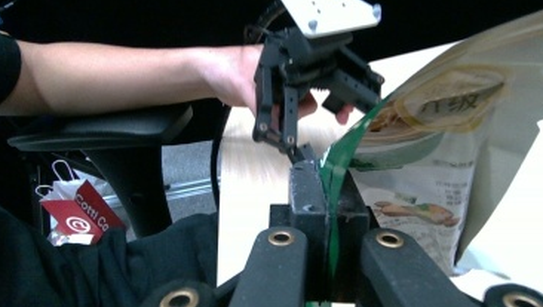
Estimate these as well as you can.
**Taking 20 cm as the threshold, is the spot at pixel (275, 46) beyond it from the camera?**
yes

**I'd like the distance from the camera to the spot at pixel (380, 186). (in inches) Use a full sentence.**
From the viewpoint of this photo, the spot at pixel (380, 186) is 5.9 in away.

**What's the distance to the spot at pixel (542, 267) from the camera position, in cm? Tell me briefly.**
The depth of the spot at pixel (542, 267) is 21.6 cm.

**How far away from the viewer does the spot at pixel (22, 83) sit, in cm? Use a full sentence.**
In this image, the depth of the spot at pixel (22, 83) is roughly 37.0 cm.

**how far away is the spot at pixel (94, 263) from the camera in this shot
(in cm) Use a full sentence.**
From the lens, the spot at pixel (94, 263) is about 35.1 cm away.

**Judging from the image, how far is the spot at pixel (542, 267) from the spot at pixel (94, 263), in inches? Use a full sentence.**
As the crow flies, the spot at pixel (542, 267) to the spot at pixel (94, 263) is 16.0 in.

